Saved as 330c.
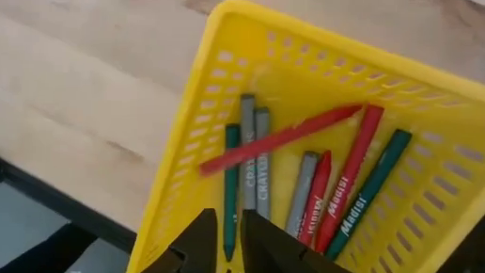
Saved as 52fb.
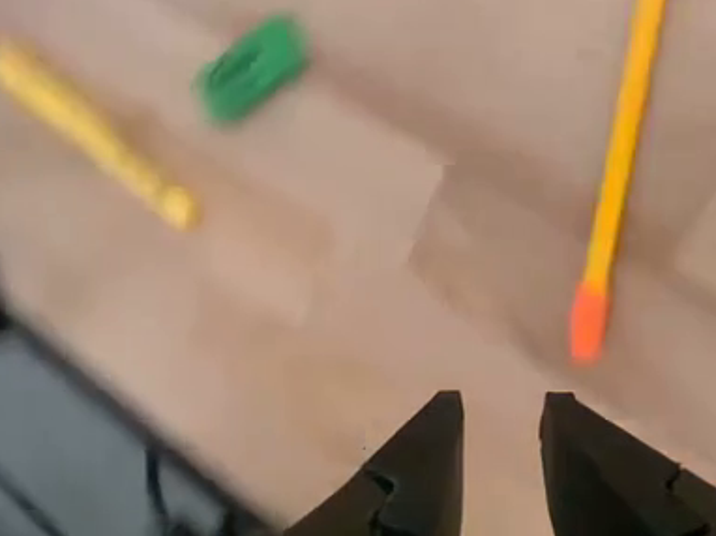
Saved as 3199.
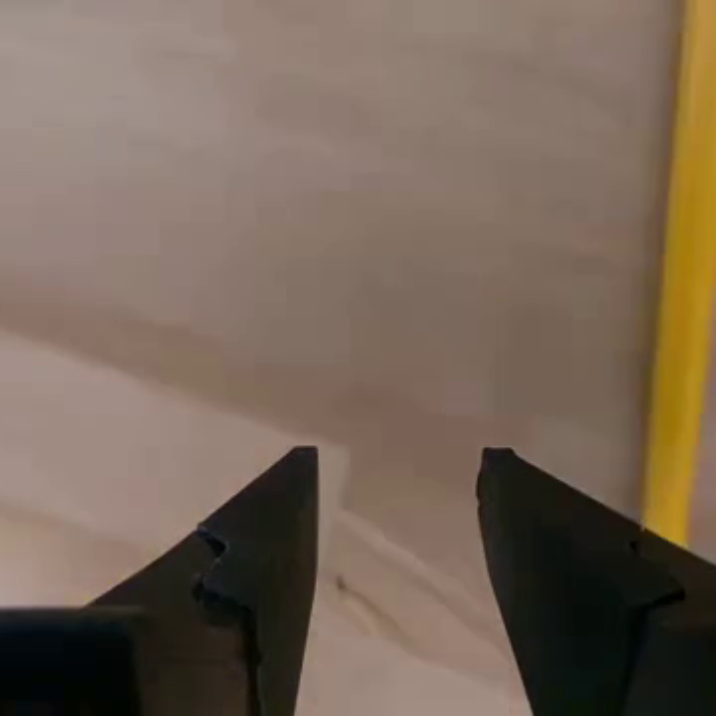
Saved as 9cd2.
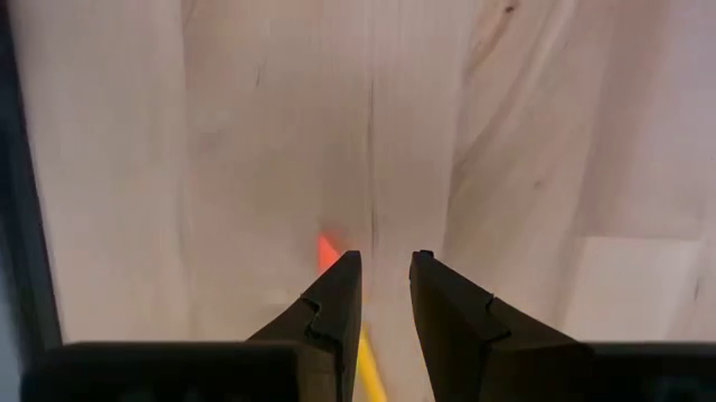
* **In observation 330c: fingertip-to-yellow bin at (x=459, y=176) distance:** 8.7 cm.
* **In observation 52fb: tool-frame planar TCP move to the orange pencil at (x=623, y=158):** Right: 4.0 cm, up: 3.6 cm.
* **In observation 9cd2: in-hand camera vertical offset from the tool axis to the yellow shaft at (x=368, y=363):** Down: 5.5 cm.
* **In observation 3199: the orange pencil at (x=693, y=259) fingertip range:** 5.6 cm.
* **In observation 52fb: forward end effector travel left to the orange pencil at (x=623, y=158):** 8.5 cm.
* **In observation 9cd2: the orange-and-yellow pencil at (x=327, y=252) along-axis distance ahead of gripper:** 2.3 cm.
